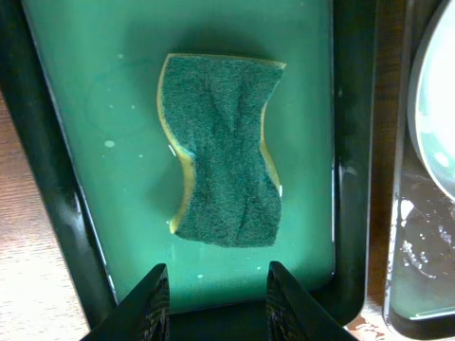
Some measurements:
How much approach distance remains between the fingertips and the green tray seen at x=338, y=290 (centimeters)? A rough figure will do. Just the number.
10
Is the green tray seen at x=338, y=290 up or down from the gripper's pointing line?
down
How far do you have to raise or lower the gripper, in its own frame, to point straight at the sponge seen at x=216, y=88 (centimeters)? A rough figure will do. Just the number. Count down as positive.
-4
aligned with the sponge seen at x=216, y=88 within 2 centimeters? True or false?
false
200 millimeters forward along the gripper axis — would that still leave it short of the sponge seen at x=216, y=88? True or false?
false
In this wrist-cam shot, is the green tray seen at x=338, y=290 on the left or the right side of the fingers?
right
